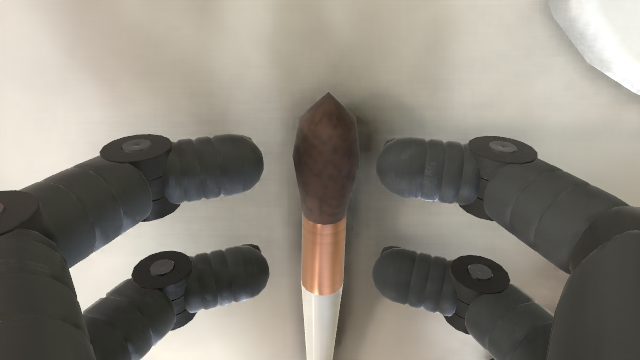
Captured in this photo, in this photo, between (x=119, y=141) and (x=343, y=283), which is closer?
(x=119, y=141)

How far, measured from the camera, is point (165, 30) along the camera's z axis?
11.8 centimetres

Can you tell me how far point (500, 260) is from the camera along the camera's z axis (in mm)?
157

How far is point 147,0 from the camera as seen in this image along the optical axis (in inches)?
4.52

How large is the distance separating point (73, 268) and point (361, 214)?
0.361 feet

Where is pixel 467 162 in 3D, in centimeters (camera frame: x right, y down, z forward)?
(3.5, -0.4, 10.1)

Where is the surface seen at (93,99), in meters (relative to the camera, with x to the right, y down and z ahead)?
(-0.068, -0.024, 0.128)

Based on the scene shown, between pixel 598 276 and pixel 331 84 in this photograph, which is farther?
pixel 331 84

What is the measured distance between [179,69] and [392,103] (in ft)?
0.209

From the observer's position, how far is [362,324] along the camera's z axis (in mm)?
173

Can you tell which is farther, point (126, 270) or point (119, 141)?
point (126, 270)

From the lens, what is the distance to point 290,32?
4.67 inches

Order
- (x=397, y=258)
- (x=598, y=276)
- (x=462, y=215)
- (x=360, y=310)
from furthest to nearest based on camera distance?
1. (x=360, y=310)
2. (x=462, y=215)
3. (x=397, y=258)
4. (x=598, y=276)

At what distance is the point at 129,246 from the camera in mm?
155

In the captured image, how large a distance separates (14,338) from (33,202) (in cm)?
3.4

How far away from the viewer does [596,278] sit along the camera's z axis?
63 millimetres

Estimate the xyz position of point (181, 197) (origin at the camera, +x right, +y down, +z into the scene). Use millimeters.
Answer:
(-33, 4, 102)

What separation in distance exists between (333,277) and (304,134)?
5.3 centimetres

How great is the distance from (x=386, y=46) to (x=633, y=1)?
0.193ft

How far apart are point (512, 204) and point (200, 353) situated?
147mm

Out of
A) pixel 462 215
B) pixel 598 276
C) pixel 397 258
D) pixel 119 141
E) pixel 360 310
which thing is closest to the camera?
pixel 598 276

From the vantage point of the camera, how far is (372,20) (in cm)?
11.7

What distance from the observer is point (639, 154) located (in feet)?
0.446
